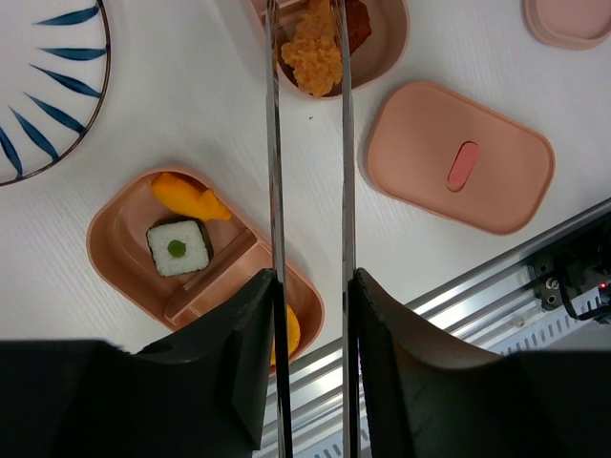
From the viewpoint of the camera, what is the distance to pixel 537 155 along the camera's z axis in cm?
35.2

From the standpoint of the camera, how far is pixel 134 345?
326mm

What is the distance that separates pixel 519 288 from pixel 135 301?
37.6cm

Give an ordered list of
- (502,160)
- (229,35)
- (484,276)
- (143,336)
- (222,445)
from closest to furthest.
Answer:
(222,445) → (229,35) → (143,336) → (502,160) → (484,276)

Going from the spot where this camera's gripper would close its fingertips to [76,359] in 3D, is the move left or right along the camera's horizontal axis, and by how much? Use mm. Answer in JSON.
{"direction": "left", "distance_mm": 22}

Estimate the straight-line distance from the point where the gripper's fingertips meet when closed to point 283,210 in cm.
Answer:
17.4

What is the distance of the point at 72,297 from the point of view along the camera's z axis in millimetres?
304

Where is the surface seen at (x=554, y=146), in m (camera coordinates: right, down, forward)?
(0.239, -0.081, 0.361)

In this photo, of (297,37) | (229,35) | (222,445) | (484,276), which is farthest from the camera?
(484,276)

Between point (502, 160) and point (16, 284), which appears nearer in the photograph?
point (16, 284)

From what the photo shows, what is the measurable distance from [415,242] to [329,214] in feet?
0.30

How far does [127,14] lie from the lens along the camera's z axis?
0.26m

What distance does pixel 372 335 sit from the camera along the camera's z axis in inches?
3.54

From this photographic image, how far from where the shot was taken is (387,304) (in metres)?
0.10

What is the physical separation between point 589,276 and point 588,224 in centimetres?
5.7

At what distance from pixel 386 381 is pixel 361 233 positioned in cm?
28.0

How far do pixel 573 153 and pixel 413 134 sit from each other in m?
0.18

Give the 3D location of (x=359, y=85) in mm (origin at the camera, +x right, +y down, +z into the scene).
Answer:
(38, -112, 289)

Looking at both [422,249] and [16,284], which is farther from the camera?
[422,249]

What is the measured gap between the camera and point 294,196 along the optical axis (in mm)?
321

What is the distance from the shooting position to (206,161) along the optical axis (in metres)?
0.30

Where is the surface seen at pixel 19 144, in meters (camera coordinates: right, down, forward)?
(-0.206, -0.060, 0.261)

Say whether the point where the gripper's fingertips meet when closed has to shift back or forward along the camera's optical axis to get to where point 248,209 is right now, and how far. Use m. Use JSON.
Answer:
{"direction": "forward", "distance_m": 0.166}

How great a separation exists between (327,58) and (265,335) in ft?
0.65

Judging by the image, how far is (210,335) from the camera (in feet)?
0.27

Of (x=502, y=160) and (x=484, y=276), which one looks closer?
(x=502, y=160)

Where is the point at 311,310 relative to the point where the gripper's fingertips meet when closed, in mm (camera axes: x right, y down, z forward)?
(0, 51, 172)
